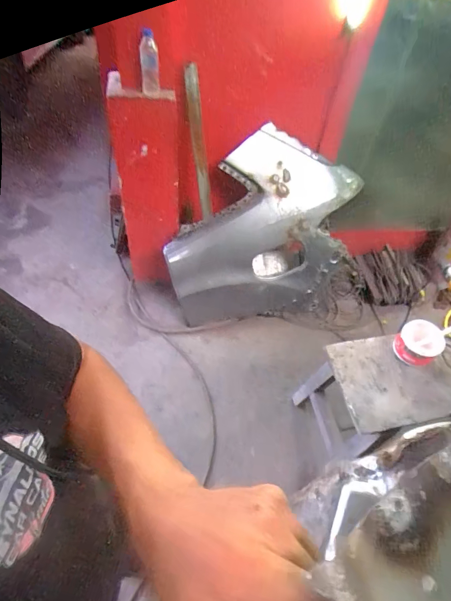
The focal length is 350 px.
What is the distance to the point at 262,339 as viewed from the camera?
1.647m

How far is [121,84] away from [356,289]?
4.625 feet

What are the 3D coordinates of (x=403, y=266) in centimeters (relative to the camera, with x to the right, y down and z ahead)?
(91.6, -17.4, 182.0)

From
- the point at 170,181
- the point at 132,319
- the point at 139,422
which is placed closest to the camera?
the point at 139,422

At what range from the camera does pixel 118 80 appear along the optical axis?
1.247 meters

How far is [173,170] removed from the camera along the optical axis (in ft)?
4.494

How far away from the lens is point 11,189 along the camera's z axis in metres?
2.374

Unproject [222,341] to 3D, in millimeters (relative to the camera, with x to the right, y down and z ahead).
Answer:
(-15, 192, 1655)

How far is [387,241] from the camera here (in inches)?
76.23

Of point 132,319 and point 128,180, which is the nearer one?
point 128,180

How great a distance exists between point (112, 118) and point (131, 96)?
0.440ft

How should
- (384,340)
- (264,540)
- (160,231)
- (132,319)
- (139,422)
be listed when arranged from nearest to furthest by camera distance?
(264,540) < (139,422) < (384,340) < (160,231) < (132,319)

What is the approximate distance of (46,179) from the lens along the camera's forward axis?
93.97 inches

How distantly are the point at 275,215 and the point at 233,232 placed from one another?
192 millimetres

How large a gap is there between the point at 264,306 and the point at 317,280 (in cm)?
27.5

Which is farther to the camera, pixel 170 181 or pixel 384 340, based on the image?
pixel 170 181

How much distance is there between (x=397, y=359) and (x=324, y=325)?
2.703 feet

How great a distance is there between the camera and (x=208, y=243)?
1579mm

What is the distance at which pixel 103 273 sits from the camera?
1.988 m

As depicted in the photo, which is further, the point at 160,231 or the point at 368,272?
the point at 368,272

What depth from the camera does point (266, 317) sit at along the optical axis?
170.3 cm

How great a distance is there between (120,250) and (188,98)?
1064 mm

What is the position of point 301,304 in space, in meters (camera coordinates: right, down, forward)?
(0.362, 0.017, 1.673)
